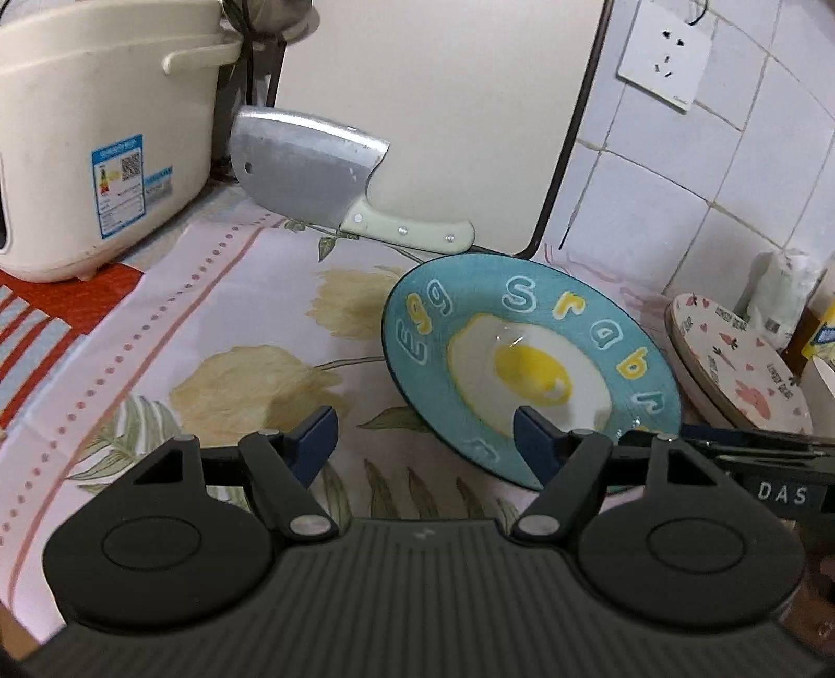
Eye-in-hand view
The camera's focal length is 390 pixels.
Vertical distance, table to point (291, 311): 0.0 in
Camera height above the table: 6.7 in
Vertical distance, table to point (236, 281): 0.0 in
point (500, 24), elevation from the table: 7.9 in
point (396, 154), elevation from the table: 2.5 in
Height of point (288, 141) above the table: 2.3 in
